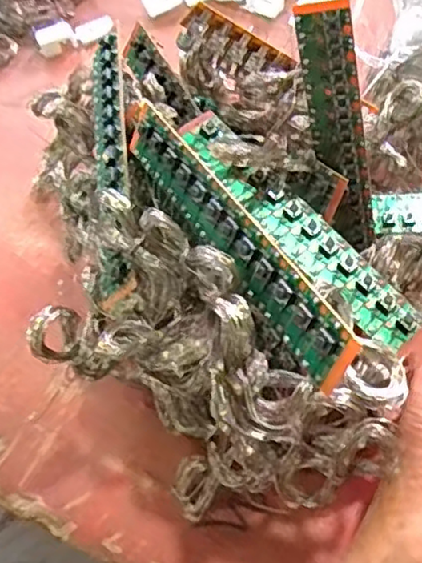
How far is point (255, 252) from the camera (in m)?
0.209
